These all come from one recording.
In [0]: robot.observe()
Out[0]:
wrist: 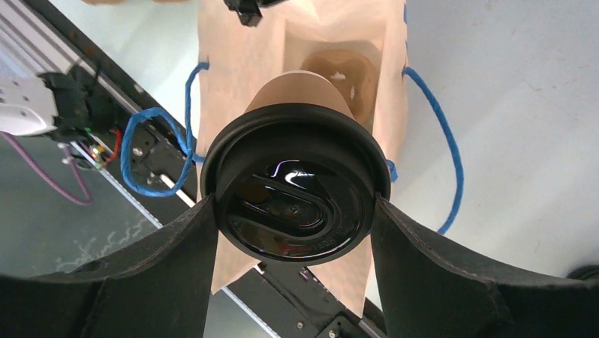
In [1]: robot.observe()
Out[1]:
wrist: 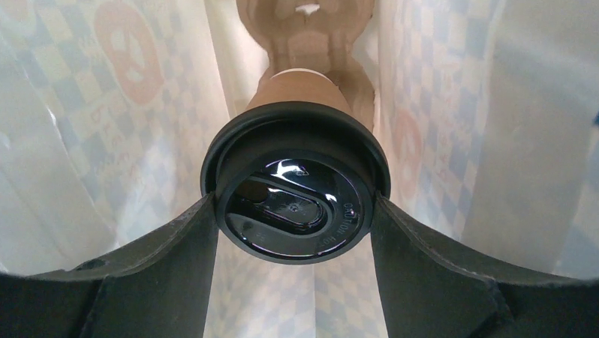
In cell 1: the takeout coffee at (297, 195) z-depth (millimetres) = 139
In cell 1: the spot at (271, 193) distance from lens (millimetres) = 141
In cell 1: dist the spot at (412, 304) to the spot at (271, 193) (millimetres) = 71
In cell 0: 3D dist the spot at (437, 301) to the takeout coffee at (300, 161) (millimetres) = 73
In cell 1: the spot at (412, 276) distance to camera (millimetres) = 93
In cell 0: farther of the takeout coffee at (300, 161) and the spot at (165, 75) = spot at (165, 75)
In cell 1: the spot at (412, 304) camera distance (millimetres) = 93
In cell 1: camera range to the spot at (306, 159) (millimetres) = 126
